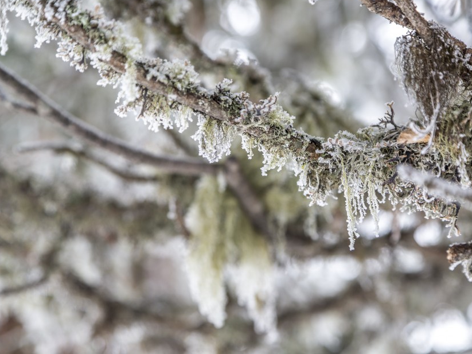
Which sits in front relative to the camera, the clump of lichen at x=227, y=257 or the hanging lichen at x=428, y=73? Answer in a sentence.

Looking at the clump of lichen at x=227, y=257 and the hanging lichen at x=428, y=73, what sits nearer the lens is the hanging lichen.

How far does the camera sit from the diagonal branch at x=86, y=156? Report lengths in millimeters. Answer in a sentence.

The image puts the diagonal branch at x=86, y=156 at a depth of 574 mm.

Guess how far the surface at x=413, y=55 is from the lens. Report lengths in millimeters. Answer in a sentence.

The surface at x=413, y=55 lies at roughly 373 mm from the camera.

